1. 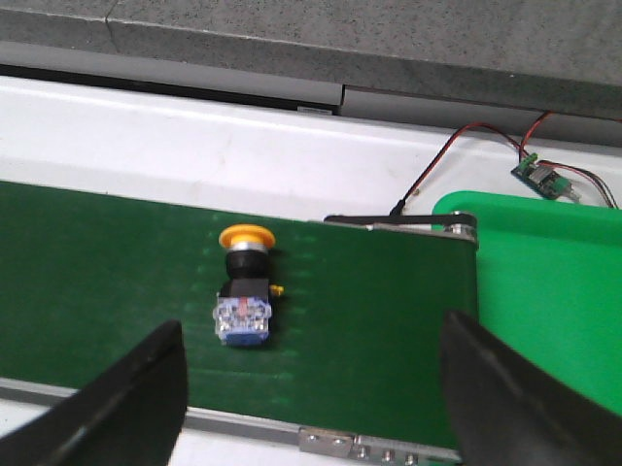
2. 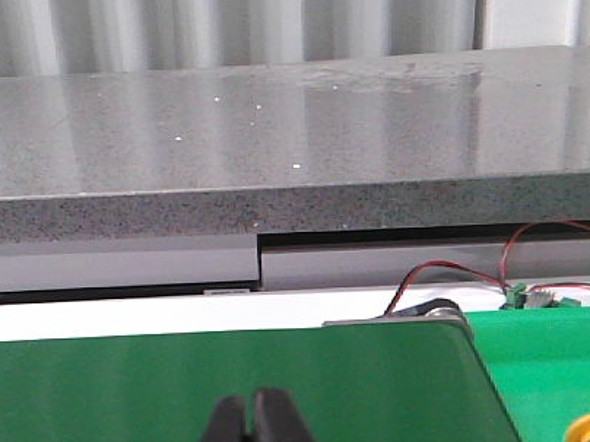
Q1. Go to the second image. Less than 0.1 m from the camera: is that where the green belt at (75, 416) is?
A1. No

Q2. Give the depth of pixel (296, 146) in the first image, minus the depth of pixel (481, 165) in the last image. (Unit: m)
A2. -0.08

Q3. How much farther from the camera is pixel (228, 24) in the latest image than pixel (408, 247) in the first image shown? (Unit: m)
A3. 0.64

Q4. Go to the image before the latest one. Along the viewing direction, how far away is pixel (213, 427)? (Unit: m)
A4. 0.33

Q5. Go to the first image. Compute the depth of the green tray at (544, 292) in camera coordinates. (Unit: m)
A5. 0.41

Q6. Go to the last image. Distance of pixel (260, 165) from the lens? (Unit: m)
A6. 0.59

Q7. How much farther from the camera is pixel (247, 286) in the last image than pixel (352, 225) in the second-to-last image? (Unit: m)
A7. 0.22

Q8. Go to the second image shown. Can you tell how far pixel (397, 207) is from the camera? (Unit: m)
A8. 0.55

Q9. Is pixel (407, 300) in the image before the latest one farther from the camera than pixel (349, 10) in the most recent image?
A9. No

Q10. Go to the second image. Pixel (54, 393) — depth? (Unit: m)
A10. 0.34

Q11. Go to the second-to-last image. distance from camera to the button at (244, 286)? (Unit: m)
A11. 0.31

